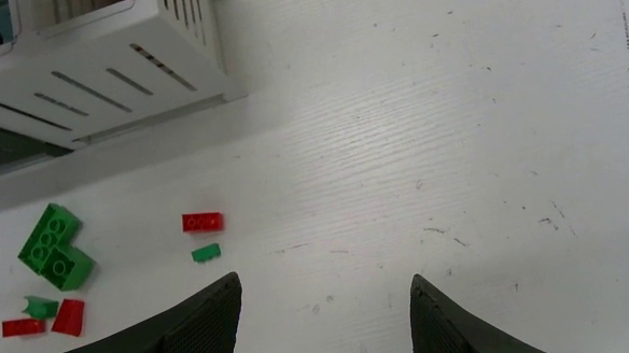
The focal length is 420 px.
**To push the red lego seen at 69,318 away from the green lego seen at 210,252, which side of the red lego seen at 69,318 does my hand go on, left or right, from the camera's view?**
Right.

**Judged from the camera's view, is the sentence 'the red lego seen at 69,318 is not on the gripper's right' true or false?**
True.

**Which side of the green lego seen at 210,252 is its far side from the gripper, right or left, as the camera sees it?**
Left.

